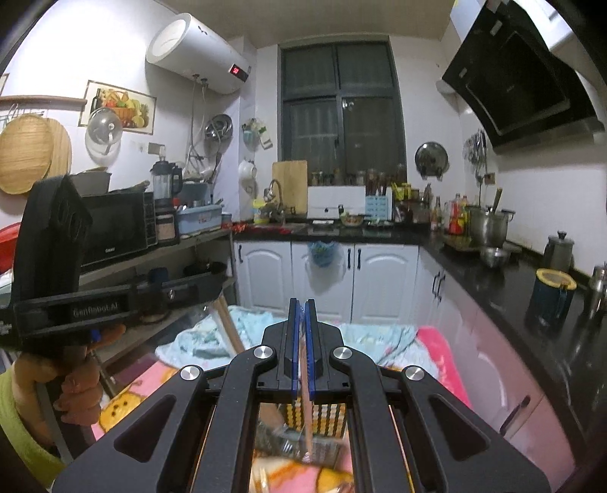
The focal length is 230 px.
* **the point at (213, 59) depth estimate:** 112.2cm
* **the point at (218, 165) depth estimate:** 180.0cm
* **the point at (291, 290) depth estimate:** 159.1cm
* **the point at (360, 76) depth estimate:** 172.0cm
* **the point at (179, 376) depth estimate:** 6.1cm
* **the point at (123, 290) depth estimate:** 8.9cm
